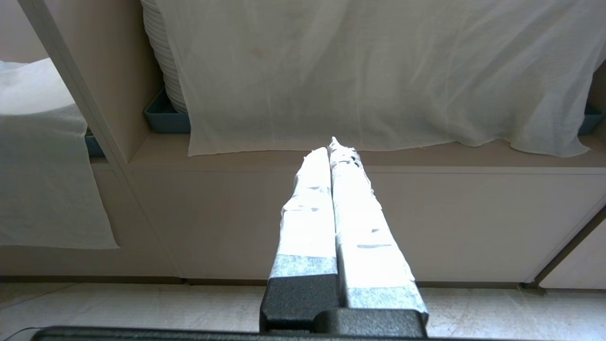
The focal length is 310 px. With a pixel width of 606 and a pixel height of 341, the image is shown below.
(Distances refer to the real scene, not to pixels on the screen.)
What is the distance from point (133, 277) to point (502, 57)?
841 mm

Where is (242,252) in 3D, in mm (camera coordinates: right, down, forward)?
(-127, 165, 615)

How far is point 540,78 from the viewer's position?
438 millimetres

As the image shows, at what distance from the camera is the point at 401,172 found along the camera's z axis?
468 millimetres

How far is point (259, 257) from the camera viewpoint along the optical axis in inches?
24.59

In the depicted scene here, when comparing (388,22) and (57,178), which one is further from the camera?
(57,178)

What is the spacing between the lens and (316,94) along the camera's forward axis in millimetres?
468

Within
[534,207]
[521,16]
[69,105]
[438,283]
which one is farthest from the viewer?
[438,283]

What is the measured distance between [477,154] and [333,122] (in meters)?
0.233

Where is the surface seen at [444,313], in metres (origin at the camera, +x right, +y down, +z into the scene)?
(0.304, 0.309, 0.657)

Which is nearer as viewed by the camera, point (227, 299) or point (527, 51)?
point (527, 51)

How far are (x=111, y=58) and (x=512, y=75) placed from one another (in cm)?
58.2

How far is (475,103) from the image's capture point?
0.469m

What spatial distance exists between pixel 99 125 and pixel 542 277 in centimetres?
89.8

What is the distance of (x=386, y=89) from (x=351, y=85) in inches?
2.07

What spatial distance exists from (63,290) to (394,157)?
0.834 meters

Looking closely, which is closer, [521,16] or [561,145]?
[521,16]

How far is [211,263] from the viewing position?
2.104ft

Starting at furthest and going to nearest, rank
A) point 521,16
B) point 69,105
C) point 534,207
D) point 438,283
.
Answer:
point 438,283
point 534,207
point 69,105
point 521,16

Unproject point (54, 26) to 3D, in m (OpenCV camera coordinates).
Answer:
(-0.284, -0.164, 0.341)

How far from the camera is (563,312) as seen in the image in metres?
0.646

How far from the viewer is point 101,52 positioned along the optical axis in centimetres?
40.8

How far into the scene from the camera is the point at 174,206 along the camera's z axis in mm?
527
